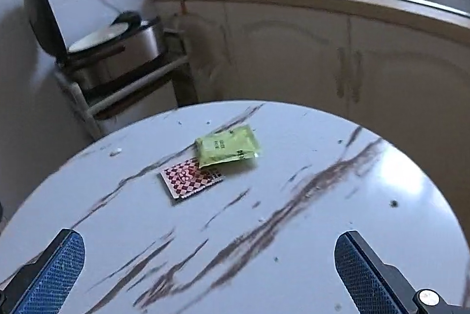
- Find the true width of the red-and-white chequered packet at (x=184, y=178). Roughly is fine.
- Around 59mm, I'd say.
- Give me the depth of the red-and-white chequered packet at (x=184, y=178). Roughly is fine.
- It's roughly 378mm from the lens.
- Would the green packet at (x=233, y=145) make it through a 160mm-wide passage? Answer yes or no.
- Yes.
